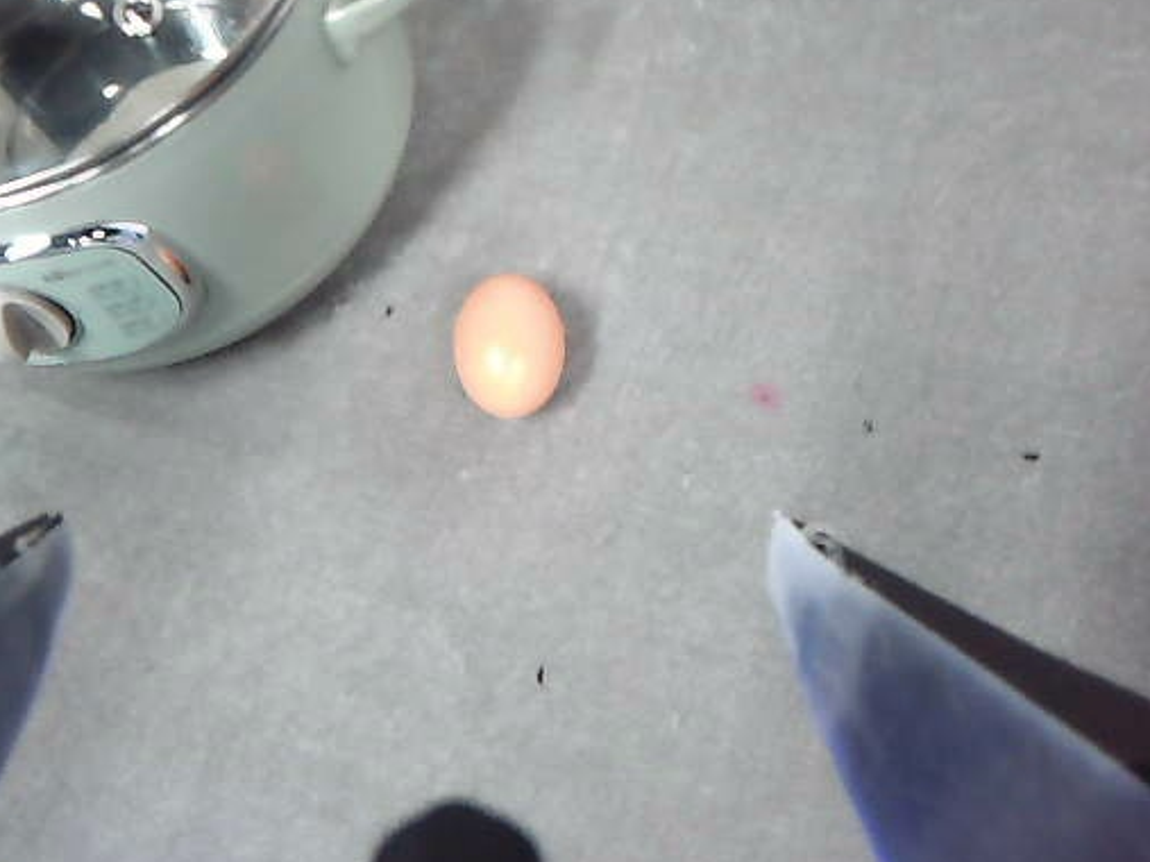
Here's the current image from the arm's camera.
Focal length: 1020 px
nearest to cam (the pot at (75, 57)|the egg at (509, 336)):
The egg
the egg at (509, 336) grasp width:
4 centimetres
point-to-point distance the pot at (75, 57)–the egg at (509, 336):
25 centimetres
